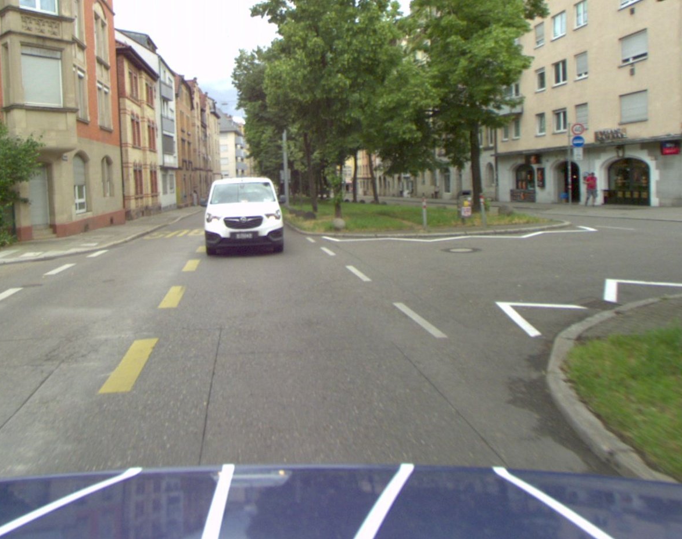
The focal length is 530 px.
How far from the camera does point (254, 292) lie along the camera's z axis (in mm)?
8305

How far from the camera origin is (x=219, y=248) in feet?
36.6

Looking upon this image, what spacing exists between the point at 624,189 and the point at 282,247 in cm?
2456

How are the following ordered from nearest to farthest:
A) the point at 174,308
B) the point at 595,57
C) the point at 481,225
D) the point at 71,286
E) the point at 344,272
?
the point at 174,308 < the point at 344,272 < the point at 71,286 < the point at 481,225 < the point at 595,57

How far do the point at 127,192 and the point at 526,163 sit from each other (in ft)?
91.7

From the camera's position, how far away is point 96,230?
20.7 metres

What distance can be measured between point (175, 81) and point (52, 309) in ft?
135

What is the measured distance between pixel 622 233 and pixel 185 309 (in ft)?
30.9

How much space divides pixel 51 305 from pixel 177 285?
2091 millimetres

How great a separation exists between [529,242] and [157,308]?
708 cm

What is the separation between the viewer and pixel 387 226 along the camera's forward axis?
1479cm

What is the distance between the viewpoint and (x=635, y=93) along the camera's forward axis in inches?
1089

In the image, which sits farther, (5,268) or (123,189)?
(123,189)

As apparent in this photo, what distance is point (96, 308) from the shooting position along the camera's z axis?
736 centimetres

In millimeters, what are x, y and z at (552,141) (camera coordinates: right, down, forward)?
(12158, -7868, 34605)

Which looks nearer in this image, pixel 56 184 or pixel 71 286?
pixel 71 286

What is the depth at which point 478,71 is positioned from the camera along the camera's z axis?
16.8m

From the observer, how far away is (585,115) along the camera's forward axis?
28.4 metres

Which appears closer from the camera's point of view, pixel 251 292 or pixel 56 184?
pixel 251 292

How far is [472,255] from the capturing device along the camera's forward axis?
382 inches

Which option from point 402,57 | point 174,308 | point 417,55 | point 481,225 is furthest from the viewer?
point 402,57

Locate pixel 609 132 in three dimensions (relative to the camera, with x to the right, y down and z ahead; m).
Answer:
(12.78, -6.97, 29.01)

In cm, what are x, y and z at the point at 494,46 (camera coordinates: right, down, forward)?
(426, -655, 1605)
